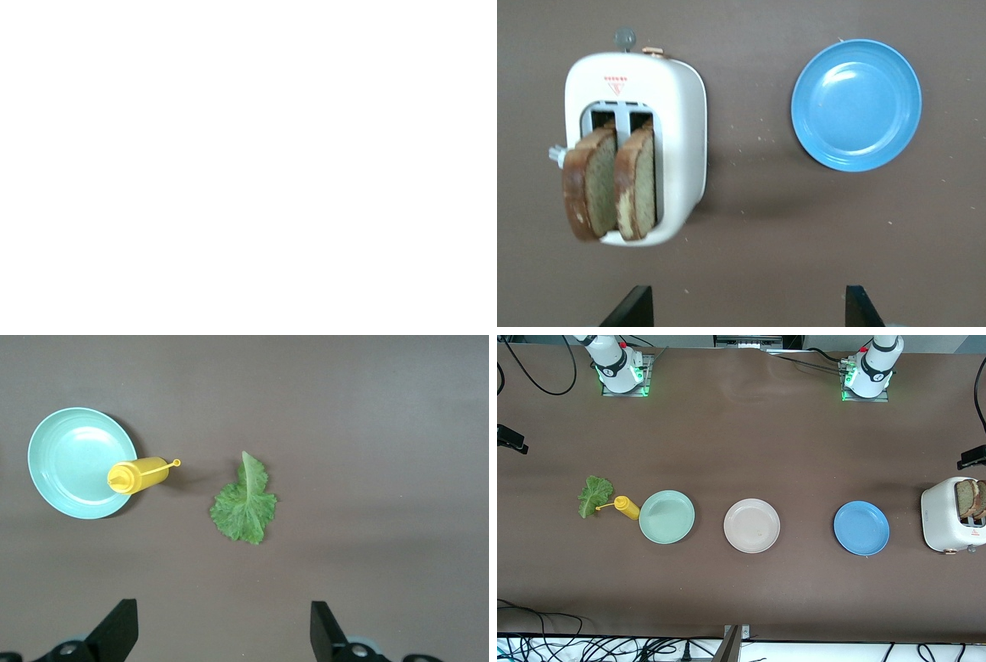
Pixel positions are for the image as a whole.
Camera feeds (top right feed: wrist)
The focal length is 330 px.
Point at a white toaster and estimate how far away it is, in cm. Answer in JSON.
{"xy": [683, 156], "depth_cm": 37.8}
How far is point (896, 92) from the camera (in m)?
0.506
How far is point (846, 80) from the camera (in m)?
0.503
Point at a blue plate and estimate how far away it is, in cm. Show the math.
Pixel: (856, 105)
Edge pixels: (856, 39), (856, 172)
Span in the image = 172 − 39 = 133 px
Real span ≈ 19.9 cm
Depth = focal length × real span ÷ span in the image = 330 × 19.9 ÷ 133 = 49.4 cm
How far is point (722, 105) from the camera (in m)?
0.513
